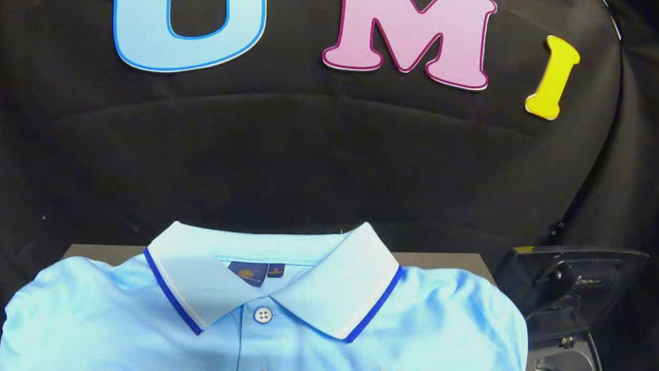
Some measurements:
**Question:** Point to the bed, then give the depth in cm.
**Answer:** Not found

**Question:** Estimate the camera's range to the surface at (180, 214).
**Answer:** 67.6 cm

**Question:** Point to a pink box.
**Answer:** No pink box visible

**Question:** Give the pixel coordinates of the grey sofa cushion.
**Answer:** No grey sofa cushion in view

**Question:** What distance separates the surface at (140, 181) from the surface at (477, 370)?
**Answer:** 71.3 cm

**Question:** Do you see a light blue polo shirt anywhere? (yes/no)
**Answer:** Yes

